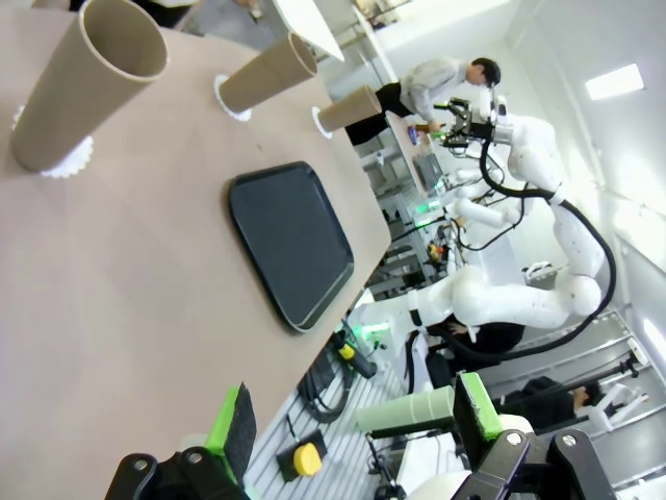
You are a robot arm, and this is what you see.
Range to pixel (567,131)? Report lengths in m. 3.934
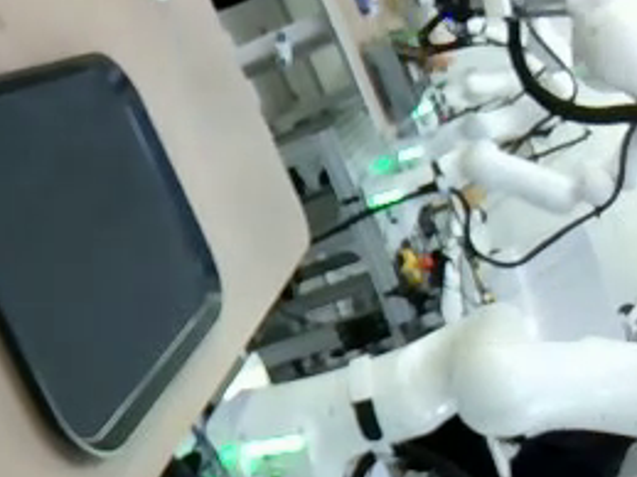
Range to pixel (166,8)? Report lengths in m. 1.007
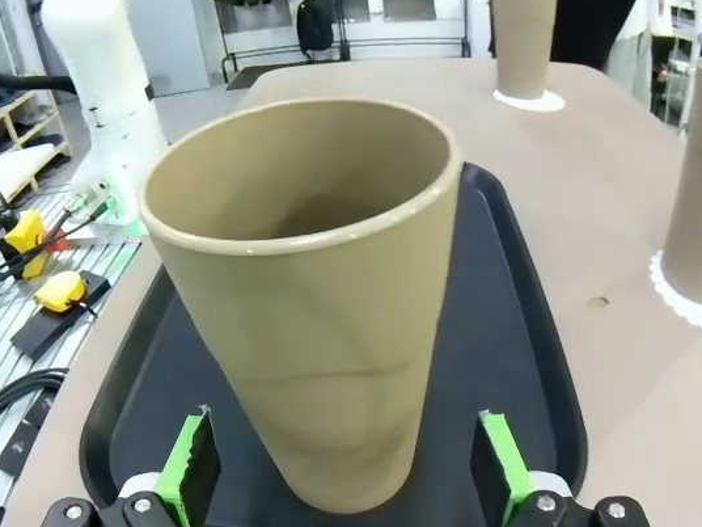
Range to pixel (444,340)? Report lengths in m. 0.274
